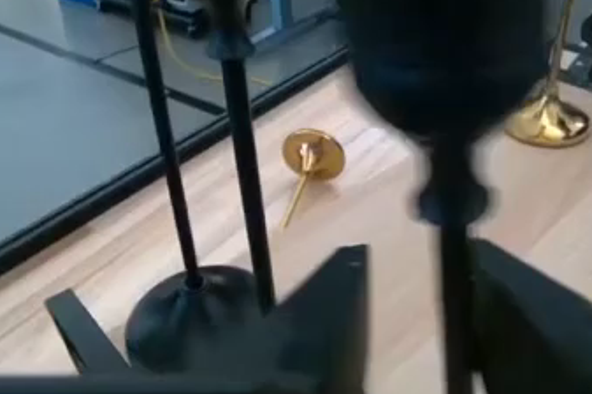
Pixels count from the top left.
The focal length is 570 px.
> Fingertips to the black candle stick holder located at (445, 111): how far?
It measures 0.043 m.
